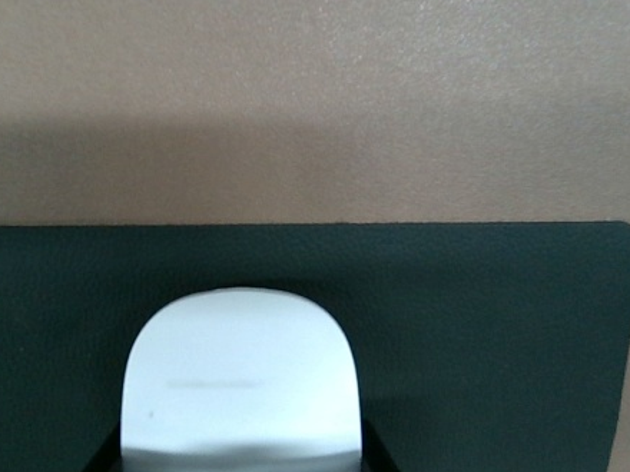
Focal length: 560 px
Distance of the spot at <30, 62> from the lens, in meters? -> Its depth is about 0.129 m.
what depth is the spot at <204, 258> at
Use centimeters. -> I'd say 14.6 cm.
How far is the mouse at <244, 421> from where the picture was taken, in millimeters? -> Looks like 129 mm.
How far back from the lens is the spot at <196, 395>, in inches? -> Estimated at 5.1 in.
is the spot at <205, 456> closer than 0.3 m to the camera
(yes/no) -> yes
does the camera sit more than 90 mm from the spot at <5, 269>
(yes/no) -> yes
